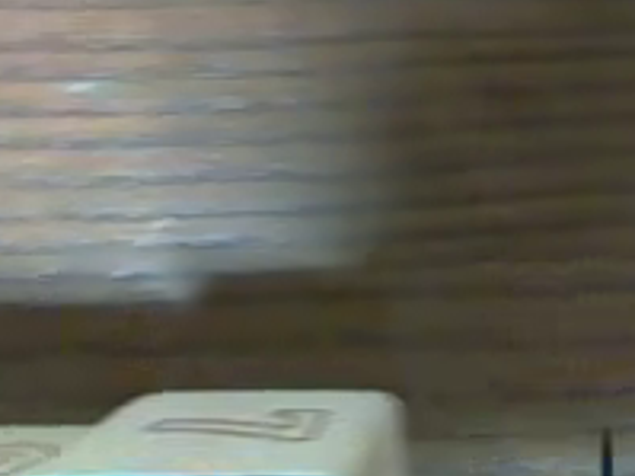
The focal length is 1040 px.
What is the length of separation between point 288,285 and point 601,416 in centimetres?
3.9

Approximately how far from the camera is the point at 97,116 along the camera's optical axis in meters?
0.125

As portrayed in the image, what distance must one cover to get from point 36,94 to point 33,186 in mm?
10

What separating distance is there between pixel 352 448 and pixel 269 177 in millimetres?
36

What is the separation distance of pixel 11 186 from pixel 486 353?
57 millimetres

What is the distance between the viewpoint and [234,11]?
0.120 m

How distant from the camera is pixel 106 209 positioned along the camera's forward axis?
0.411ft

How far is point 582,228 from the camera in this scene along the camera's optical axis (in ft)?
0.373

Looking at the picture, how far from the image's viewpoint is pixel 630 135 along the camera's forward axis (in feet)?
0.366

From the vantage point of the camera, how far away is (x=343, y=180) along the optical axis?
0.391 feet

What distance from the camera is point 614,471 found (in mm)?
115

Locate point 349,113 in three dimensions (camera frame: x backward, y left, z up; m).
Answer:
(-0.118, -0.004, 0.014)

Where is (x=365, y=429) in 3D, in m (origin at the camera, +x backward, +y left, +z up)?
(-0.104, -0.005, -0.019)

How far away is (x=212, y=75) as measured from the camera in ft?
0.398

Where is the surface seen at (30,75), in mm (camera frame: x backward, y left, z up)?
(-126, 31, 18)

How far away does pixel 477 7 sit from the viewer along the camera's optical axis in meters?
0.114

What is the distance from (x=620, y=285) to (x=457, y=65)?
31 millimetres
